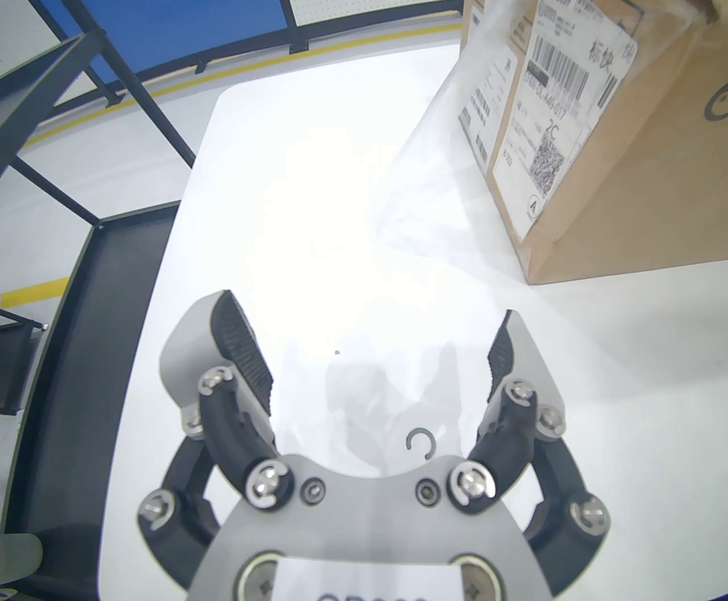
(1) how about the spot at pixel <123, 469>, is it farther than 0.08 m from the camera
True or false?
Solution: true
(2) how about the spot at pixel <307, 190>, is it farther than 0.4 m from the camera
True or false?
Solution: false
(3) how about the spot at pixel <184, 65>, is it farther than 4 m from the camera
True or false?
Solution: false
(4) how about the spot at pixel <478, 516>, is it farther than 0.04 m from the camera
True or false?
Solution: true
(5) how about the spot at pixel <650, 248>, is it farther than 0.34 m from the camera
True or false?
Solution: false
